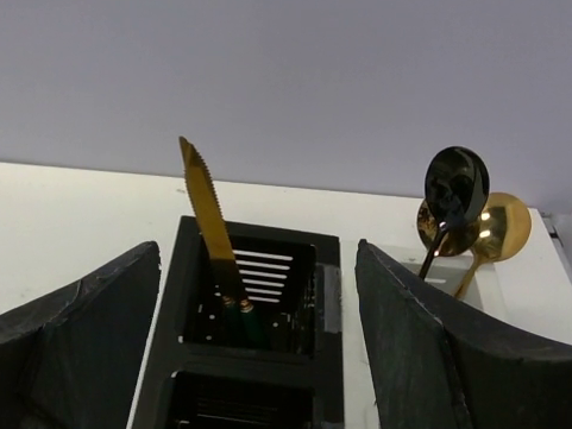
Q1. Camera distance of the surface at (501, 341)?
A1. About 7.5 cm.

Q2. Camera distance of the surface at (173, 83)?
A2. About 39.7 cm.

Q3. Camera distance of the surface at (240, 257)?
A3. About 31.4 cm.

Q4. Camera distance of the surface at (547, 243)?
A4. About 51.6 cm.

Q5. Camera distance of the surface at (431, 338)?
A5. About 8.0 cm.

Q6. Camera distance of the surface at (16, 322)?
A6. About 8.4 cm.

